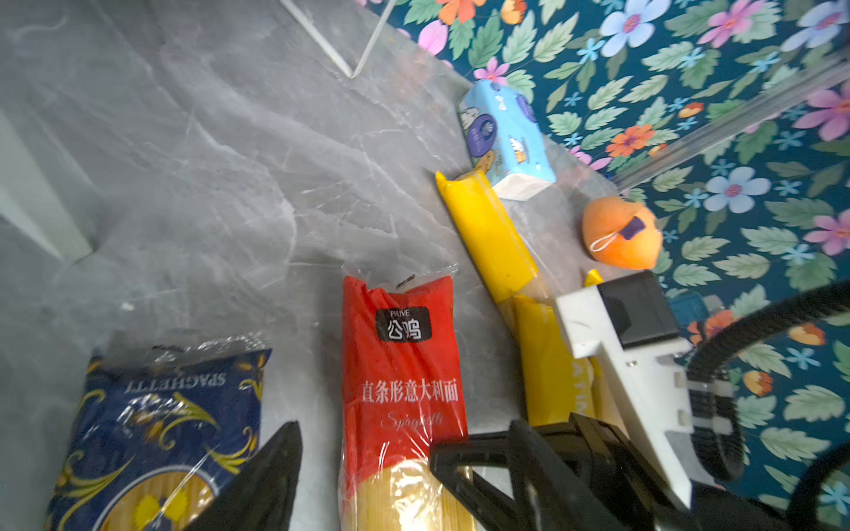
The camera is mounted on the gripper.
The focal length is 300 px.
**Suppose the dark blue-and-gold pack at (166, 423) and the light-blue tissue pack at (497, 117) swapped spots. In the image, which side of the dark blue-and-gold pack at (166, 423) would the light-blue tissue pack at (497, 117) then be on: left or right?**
Left

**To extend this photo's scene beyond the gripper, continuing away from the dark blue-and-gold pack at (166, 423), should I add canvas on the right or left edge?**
Right

